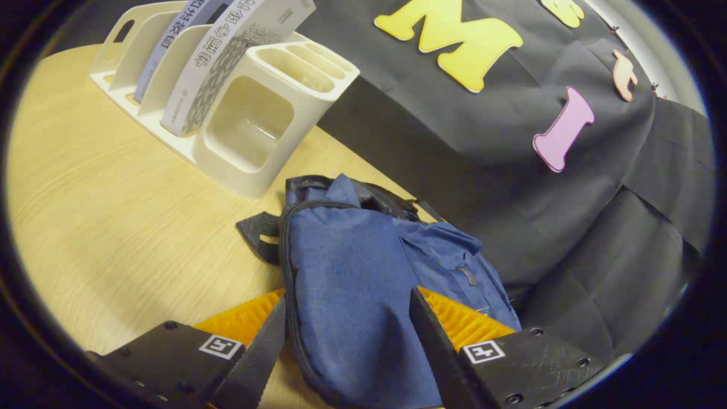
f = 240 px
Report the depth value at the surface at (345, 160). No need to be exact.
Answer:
around 0.58 m
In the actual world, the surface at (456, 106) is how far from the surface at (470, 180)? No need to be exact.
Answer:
around 0.25 m
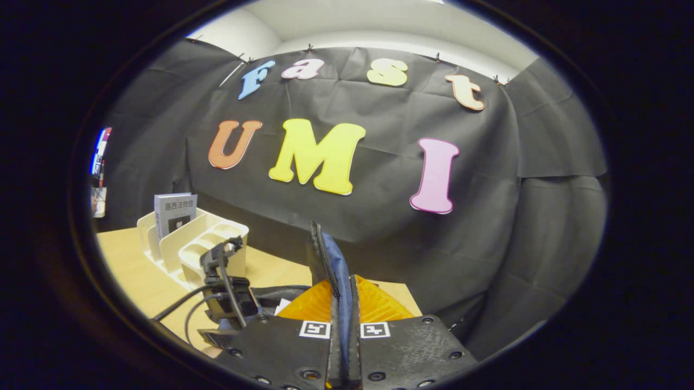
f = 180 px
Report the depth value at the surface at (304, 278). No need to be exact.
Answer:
around 0.63 m
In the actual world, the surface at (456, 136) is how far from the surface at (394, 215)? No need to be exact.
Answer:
around 0.48 m
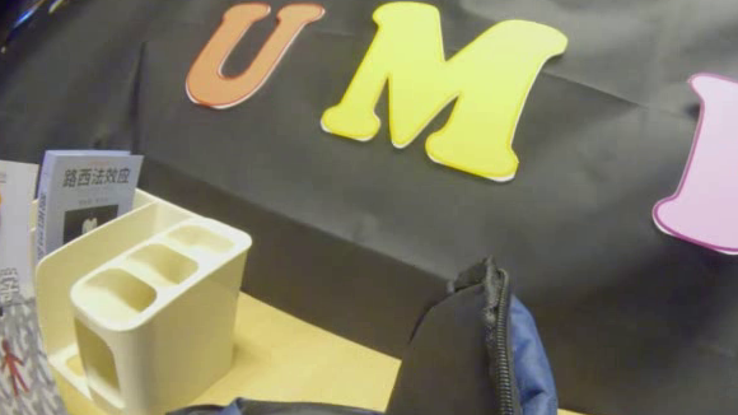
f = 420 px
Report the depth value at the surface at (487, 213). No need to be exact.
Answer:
around 0.63 m
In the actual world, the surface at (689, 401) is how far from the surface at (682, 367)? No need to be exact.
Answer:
around 0.08 m
